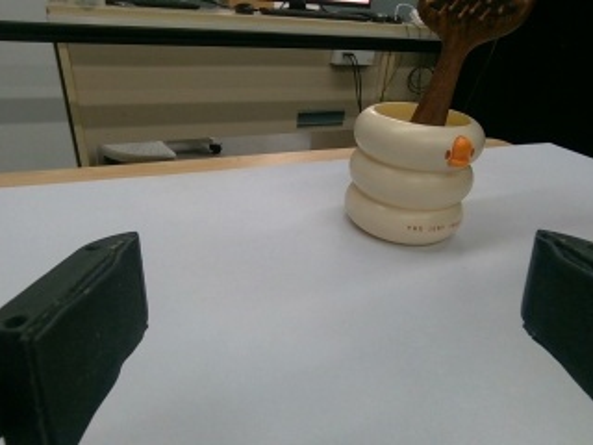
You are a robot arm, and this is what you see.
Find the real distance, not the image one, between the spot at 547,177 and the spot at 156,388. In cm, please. about 51.0 centimeters
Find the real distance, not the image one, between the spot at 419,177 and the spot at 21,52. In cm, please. about 127.2 centimeters
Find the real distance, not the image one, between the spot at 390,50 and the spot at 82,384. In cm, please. about 144.7 centimeters
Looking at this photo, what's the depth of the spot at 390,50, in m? about 1.337 meters
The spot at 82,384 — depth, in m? about 0.064 meters
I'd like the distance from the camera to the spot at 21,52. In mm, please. about 1115 millimeters
